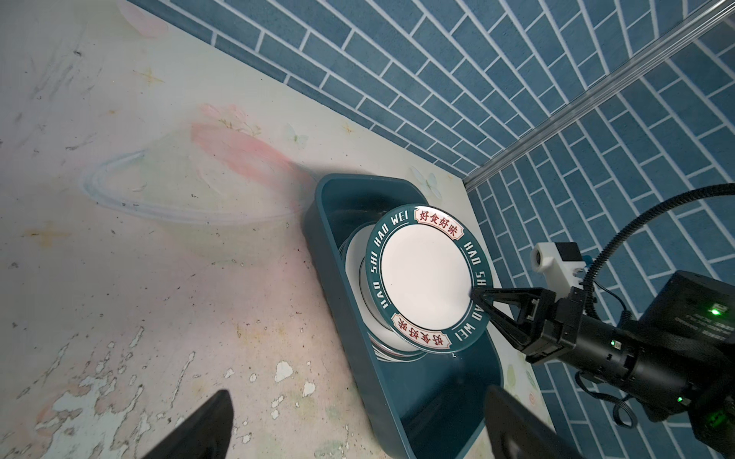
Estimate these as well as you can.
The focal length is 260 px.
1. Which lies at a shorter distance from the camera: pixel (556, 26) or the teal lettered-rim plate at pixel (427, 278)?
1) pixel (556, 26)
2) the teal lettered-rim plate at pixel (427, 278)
2
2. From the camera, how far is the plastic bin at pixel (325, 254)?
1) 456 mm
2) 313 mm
2
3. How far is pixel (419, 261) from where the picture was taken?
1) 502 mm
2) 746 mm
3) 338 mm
3
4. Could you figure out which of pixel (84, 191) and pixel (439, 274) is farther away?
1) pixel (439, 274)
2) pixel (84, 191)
1
